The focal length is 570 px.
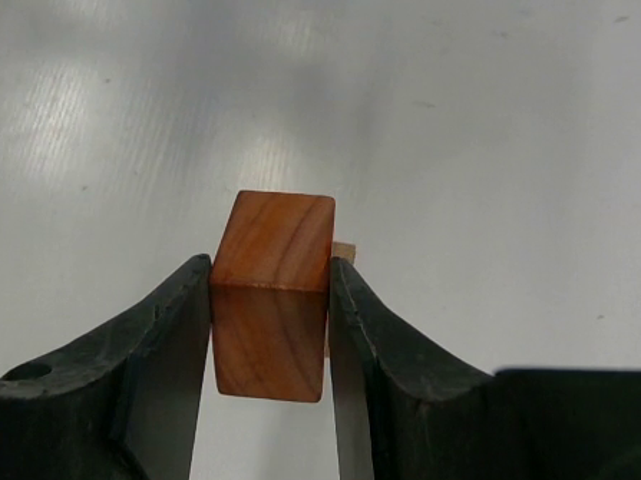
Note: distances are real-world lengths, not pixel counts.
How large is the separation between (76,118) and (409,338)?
321mm

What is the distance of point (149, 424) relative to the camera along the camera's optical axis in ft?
0.281

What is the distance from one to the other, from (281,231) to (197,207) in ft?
0.741

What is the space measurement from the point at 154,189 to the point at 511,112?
0.267m

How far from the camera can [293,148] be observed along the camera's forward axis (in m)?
0.382

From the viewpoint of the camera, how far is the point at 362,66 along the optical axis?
1.301ft

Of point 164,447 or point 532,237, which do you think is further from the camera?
point 532,237

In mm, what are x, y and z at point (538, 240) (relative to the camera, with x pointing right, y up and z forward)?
(161, 1, 426)

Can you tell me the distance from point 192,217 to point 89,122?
0.295ft

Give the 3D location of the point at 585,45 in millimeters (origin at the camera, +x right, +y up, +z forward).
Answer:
(209, 154, 443)

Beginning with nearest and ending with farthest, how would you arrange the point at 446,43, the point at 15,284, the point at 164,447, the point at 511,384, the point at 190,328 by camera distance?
the point at 511,384 → the point at 164,447 → the point at 190,328 → the point at 15,284 → the point at 446,43

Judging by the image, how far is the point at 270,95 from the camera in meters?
0.380

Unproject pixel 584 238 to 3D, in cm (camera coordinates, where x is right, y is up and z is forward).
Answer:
(19.9, 0.2, 43.6)

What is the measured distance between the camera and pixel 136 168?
1.171ft

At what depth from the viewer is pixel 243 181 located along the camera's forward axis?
37.4 centimetres

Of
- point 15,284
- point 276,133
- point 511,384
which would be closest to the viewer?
point 511,384

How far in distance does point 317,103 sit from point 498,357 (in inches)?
8.72

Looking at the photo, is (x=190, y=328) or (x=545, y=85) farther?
(x=545, y=85)

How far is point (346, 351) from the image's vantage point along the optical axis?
9.8cm

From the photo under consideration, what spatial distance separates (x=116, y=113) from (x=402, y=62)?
203 mm

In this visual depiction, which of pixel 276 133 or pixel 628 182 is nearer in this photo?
pixel 276 133

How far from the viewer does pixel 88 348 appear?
0.086m

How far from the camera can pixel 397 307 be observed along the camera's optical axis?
0.398m
